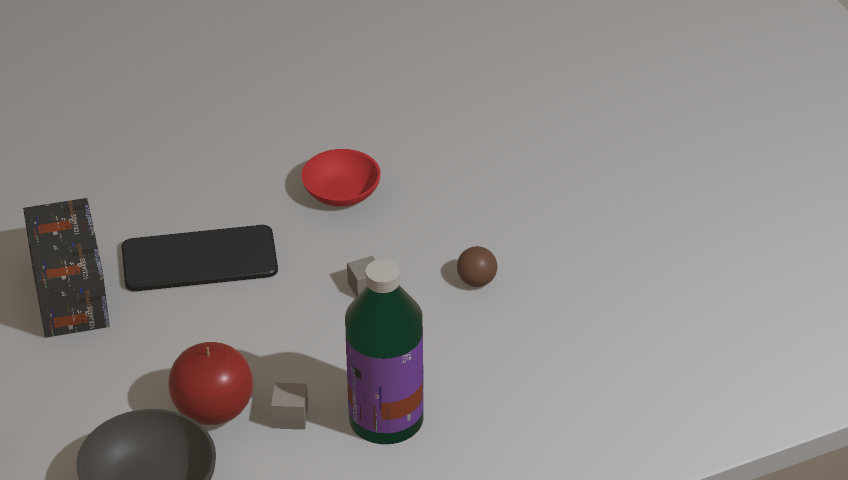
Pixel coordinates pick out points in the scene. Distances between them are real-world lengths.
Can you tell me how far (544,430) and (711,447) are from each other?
154 mm

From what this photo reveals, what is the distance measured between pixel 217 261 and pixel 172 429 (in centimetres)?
24.2

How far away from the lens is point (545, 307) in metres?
2.420

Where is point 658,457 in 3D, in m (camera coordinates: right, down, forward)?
(0.214, 0.198, 2.272)

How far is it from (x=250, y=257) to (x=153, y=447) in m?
0.267

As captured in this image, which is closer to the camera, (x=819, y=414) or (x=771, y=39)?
(x=819, y=414)

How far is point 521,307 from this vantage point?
7.941ft

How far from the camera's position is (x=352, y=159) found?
100.85 inches

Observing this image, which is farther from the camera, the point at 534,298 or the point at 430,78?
the point at 430,78

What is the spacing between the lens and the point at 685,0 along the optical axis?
278.8cm

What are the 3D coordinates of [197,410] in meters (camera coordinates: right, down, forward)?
(-0.206, 0.155, 2.266)

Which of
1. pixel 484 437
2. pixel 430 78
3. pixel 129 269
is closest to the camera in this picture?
pixel 484 437

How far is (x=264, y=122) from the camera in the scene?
103.68 inches

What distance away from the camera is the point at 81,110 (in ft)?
8.696

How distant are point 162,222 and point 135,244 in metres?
0.049

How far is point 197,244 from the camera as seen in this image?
247.9cm

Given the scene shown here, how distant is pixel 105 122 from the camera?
2.635 m
